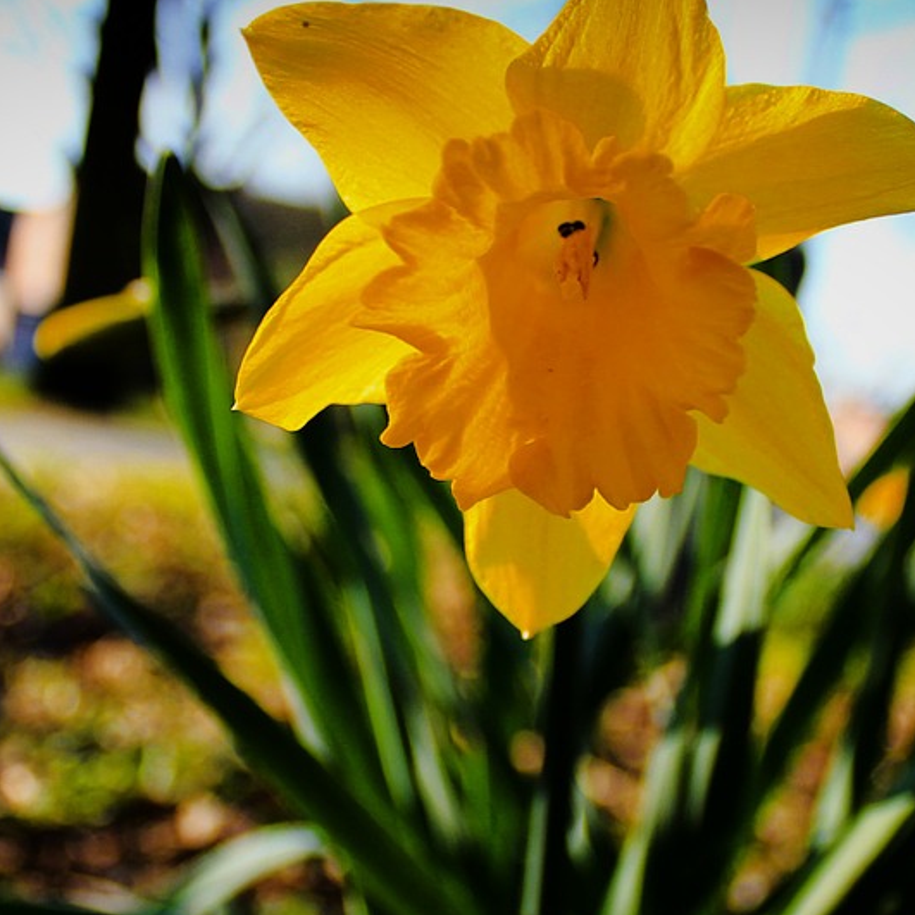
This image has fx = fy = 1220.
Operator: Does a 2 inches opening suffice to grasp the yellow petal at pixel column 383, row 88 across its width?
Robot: yes
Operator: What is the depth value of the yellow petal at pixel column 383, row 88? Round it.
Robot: around 6 inches
